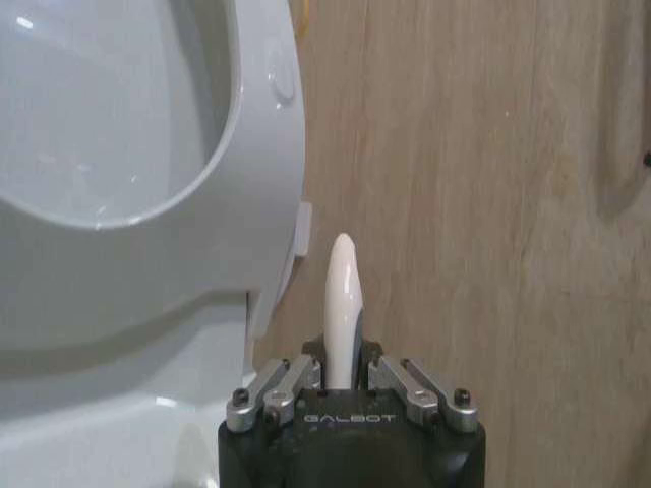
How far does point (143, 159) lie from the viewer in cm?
30.3

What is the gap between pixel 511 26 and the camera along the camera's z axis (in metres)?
0.533

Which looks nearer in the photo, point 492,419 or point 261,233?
point 261,233

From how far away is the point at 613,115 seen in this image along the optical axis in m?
0.441

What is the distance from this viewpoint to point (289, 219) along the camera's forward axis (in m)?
0.341

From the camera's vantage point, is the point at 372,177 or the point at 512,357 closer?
the point at 512,357

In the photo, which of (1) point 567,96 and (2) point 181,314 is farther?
(1) point 567,96

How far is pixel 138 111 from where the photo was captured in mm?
306

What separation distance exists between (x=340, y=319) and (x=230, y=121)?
0.170 meters

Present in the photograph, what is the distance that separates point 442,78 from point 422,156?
10.9 centimetres

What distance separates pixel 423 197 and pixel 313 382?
48.1 centimetres

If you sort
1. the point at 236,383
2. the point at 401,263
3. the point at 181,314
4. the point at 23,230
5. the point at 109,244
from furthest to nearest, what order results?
1. the point at 401,263
2. the point at 236,383
3. the point at 181,314
4. the point at 109,244
5. the point at 23,230

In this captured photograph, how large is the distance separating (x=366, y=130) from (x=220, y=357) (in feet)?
1.554

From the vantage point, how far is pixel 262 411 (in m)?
0.132

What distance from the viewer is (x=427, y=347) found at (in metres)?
0.564

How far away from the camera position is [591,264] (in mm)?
440

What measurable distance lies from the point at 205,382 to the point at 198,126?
192 millimetres

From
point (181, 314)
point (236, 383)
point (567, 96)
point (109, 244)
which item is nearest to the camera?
point (109, 244)

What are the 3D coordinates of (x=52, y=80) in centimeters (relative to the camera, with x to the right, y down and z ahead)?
(-21.6, -9.7, 25.7)

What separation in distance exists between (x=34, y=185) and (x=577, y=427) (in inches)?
24.08

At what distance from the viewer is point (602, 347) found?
0.425 meters

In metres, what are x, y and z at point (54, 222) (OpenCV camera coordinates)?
(-0.165, -0.011, 0.197)

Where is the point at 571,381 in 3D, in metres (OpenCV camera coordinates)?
(0.326, 0.137, 0.442)
